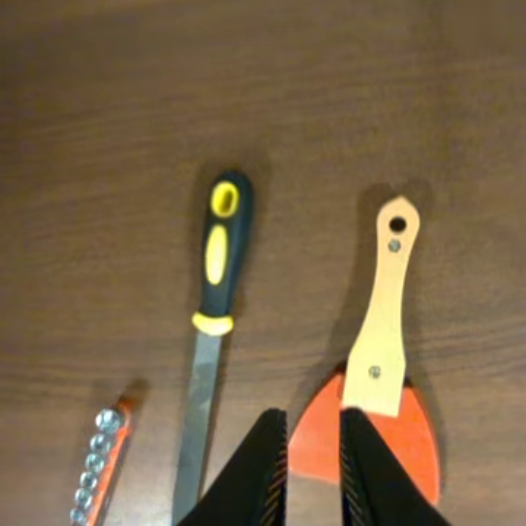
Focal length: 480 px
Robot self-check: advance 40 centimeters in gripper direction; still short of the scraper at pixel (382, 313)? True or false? false
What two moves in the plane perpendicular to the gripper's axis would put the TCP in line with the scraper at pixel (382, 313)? Move 3.9 centimeters to the right and 7.7 centimeters down.
